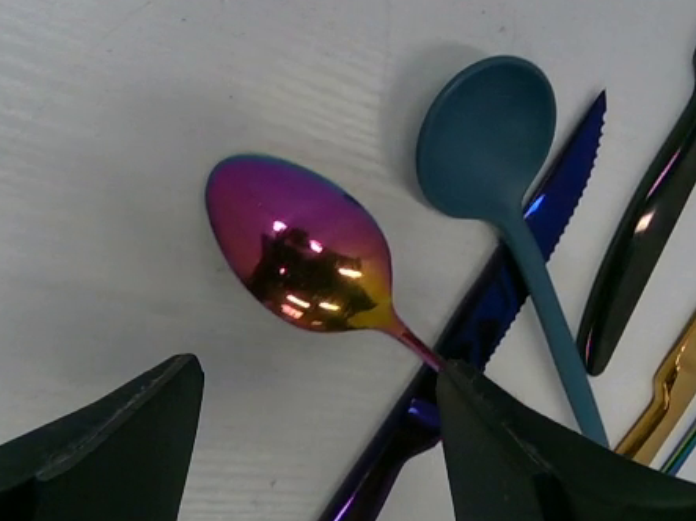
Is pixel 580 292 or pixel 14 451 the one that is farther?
pixel 580 292

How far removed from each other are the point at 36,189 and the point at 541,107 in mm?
122

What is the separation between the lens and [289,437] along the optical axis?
17.9 centimetres

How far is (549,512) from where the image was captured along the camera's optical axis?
0.070 metres

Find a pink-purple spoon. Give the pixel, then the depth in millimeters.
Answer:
[302,264], 149 millimeters

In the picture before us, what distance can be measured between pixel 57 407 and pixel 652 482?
138 millimetres

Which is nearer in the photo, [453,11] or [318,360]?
[453,11]

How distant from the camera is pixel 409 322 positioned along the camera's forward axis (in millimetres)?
179

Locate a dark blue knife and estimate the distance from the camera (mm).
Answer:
(481, 314), 184 mm

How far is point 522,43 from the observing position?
16.3 cm

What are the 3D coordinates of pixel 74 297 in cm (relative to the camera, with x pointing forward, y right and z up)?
(14.6, -6.6, -0.9)

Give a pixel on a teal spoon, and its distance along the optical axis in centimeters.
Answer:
[487, 134], 15.6 centimeters

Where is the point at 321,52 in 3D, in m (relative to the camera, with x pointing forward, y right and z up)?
(0.147, -0.006, 0.049)

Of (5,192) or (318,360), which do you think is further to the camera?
(318,360)

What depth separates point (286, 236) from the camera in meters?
0.147

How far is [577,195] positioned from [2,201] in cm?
15.1

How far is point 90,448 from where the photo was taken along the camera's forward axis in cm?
8.7

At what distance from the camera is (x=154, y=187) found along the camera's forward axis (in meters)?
0.144

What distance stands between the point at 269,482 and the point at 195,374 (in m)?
0.055

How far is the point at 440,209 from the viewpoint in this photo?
16.3cm

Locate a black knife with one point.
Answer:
(677,149)
